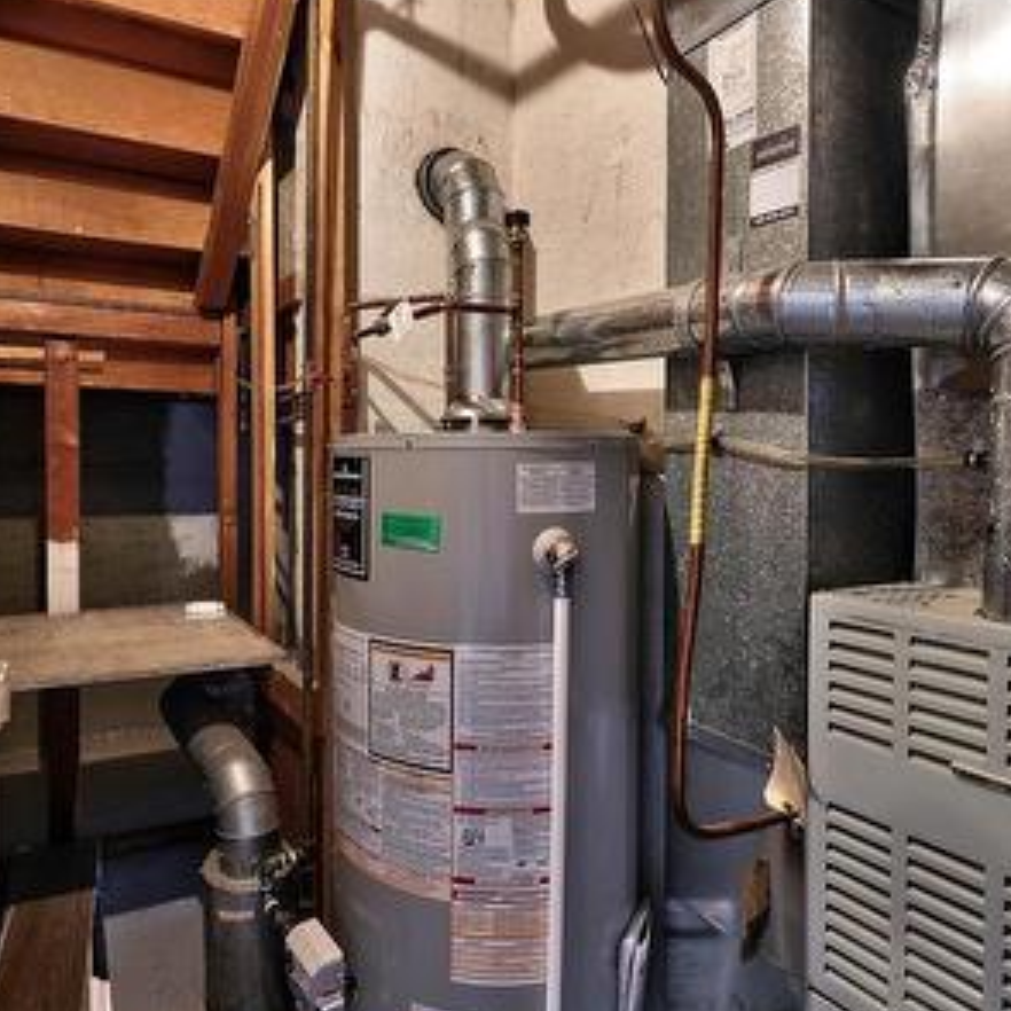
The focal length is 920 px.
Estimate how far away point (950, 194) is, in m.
1.11
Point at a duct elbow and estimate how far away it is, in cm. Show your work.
Location: (472, 287)
Edges: (459, 149), (483, 424)
Size in pixels = √((483 - 459)² + (424 - 149)²) = 276 px
True size ≈ 43.5 cm
Depth = focal length × true size / size in pixels = 920 × 43.5 / 276 = 145.0 cm
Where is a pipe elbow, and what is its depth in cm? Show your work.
Location: (225, 754)
Edges: (194, 679), (259, 840)
Size in pixels = √((259 - 194)² + (840 - 679)²) = 174 px
True size ≈ 35.6 cm
Depth = focal length × true size / size in pixels = 920 × 35.6 / 174 = 188.2 cm
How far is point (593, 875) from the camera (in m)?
1.26
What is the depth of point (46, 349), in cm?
216.7
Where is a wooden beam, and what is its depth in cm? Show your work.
Location: (60, 582)
Edges: (60, 840), (63, 342)
Size in pixels = √((63 - 60)² + (840 - 342)²) = 498 px
True size ≈ 119.0 cm
Depth = focal length × true size / size in pixels = 920 × 119.0 / 498 = 219.8 cm
